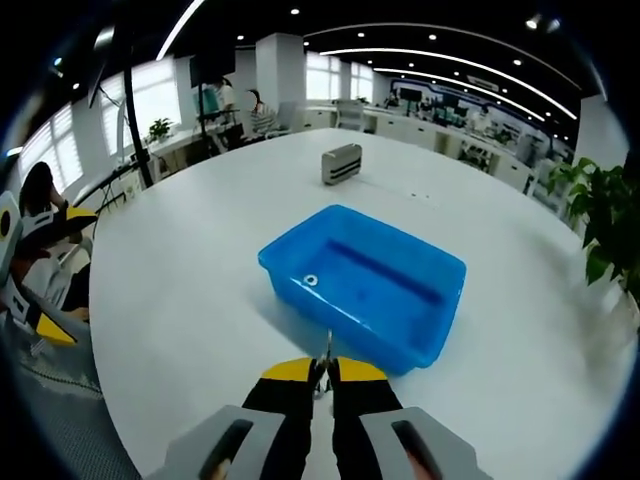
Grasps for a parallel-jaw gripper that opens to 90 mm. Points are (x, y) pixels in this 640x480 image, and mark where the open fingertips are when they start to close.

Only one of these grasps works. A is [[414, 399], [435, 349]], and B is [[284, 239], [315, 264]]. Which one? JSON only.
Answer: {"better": "B", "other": "finger_hits_object"}

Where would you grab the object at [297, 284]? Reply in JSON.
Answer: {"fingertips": [[310, 341], [342, 301]]}

